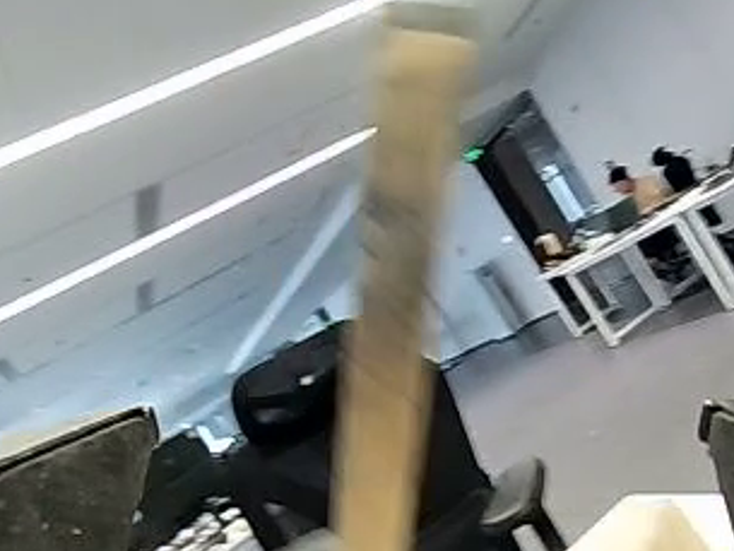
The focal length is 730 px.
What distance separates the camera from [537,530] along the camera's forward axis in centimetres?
96.3

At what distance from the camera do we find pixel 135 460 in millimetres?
95

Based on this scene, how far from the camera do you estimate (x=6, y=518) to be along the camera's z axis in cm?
7.0

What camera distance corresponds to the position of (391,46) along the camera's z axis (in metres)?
0.115

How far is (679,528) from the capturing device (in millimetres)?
170

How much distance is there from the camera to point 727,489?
85mm

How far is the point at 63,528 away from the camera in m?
0.078

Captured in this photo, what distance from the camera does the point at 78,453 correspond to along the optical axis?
0.084 m
